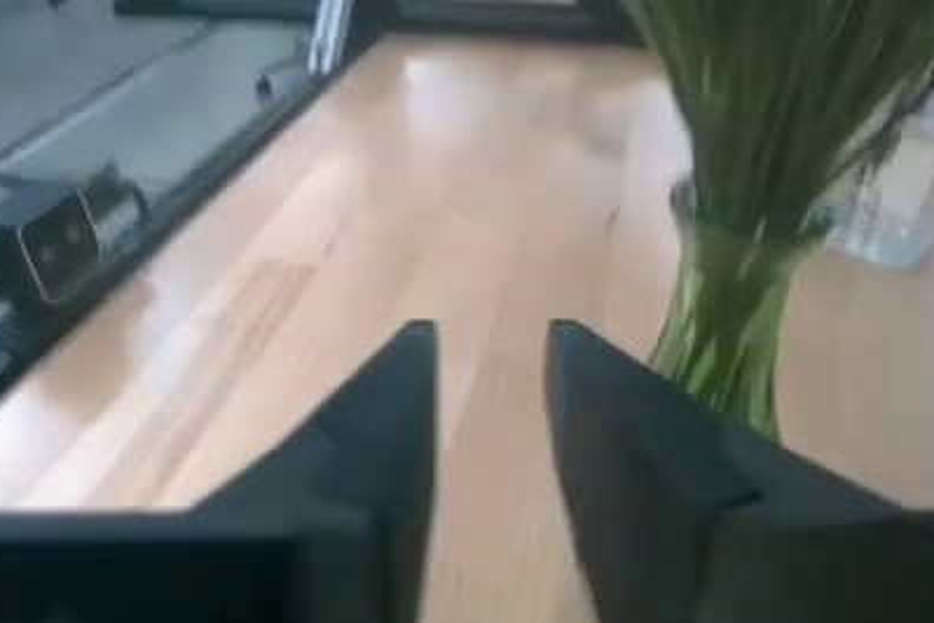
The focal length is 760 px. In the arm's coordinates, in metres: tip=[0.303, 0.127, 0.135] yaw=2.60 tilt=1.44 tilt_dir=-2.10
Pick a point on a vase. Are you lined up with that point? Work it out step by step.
Vase: pixel (722, 329)
Spot straight below the gripper: below the image
Gap right in the image: about 0.057 m
Gap up in the image: about 0.062 m
Image right, in the arm's axes = (cos(yaw), sin(yaw)) = (cos(2.60), sin(2.60)) = (-0.857, 0.516)
Image up, in the arm's axes = (-sin(yaw), cos(yaw)) = (-0.516, -0.857)
Move = gap right * image right + gap up * image up = 0.057 * (-0.857, 0.516) + 0.062 * (-0.516, -0.857) = (-0.081, -0.024) m
New position = tip + move = (0.303, 0.127) + (-0.081, -0.024) = (0.222, 0.103) m
Length of the move = sqrt((-0.081)^2 + (-0.024)^2) = 0.084 m
Lined up (within 0.02 m)? 0.084 >= 0.02, so no
